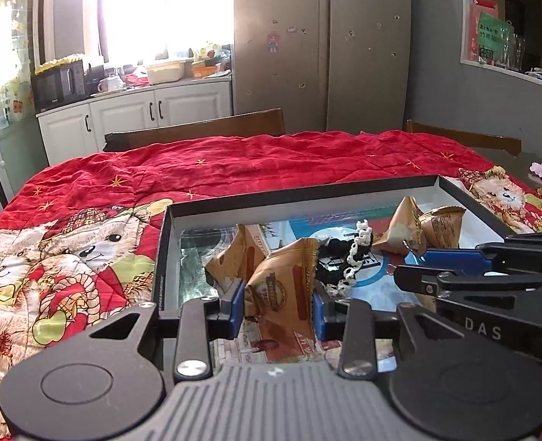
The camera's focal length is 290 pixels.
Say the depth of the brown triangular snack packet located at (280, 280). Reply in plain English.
The depth is 143 millimeters.

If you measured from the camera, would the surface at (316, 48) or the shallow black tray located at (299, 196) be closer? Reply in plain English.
The shallow black tray located at (299, 196) is the nearer one.

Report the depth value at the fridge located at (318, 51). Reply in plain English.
1159 millimeters or so.

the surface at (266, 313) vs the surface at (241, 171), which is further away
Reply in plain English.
The surface at (241, 171) is further away.

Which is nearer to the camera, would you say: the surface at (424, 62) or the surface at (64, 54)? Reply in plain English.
The surface at (424, 62) is the nearer one.

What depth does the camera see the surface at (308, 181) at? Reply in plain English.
Maybe 376 millimeters.

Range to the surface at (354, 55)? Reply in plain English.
About 1184 millimeters from the camera.

